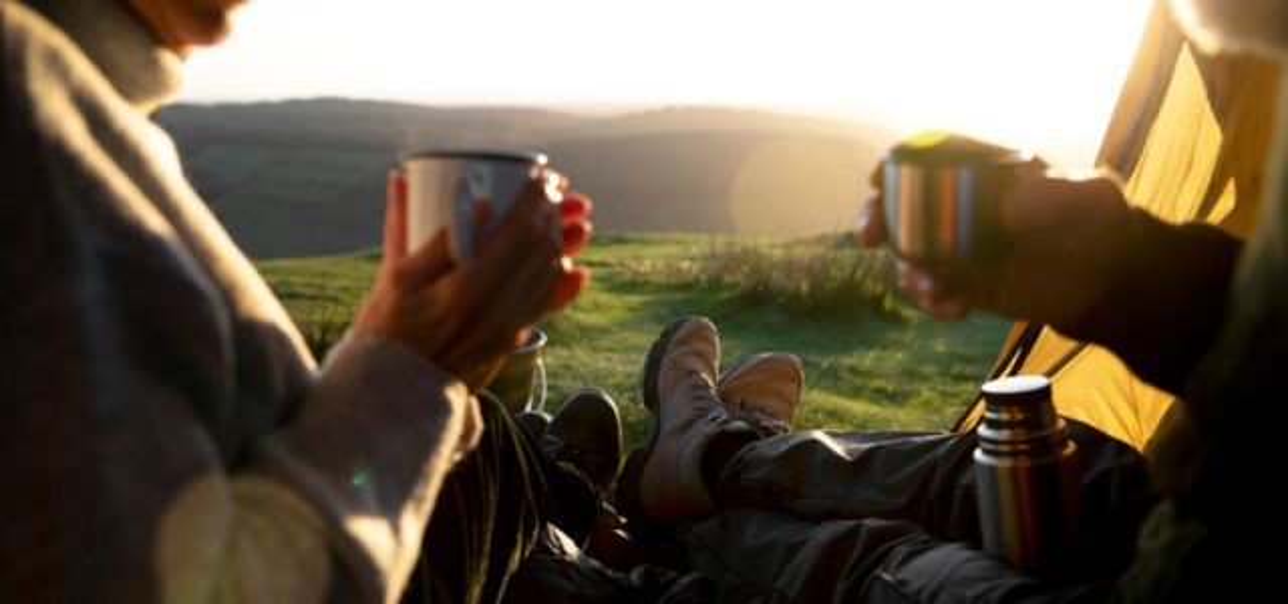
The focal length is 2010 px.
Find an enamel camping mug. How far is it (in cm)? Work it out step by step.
Location: (463, 192)
Edges: (407, 216), (546, 160)
Size in pixels = √((546 - 407)² + (216 - 160)²) = 150 px
Real size ≈ 9.1 cm
Distance = focal length · real size / size in pixels = 2010 · 9.1 / 150 = 121.9 cm
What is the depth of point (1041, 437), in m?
1.476
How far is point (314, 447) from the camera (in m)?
1.175
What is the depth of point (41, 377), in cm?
105.4
